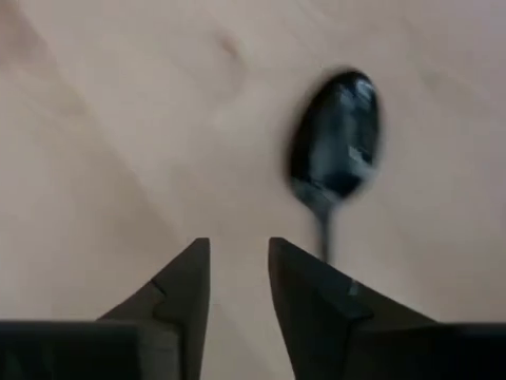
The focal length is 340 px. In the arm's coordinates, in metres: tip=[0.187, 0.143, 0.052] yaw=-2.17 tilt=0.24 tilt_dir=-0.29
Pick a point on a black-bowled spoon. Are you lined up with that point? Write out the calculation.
Black-bowled spoon: pixel (335, 138)
Spot straight below the gripper: (236, 214)
Offset right in the picture ≈ 0.041 m
Offset up in the picture ≈ 0.037 m
Picture right, in the arm's axes = (cos(yaw), sin(yaw)) = (cos(-2.17), sin(-2.17)) = (-0.564, -0.826)
Picture up, in the arm's axes = (-sin(yaw), cos(yaw)) = (0.826, -0.564)
Move = offset right · picture right + offset up · picture up = 0.041 · (-0.564, -0.826) + 0.037 · (0.826, -0.564) = (0.007, -0.055) m
Goal = tip + move = (0.187, 0.143) + (0.007, -0.055) = (0.194, 0.088) m
Length of the move = √(0.007² + (-0.055)²) = 0.055 m
Lined up (within 0.02 m)? 0.055 ≥ 0.02, so no
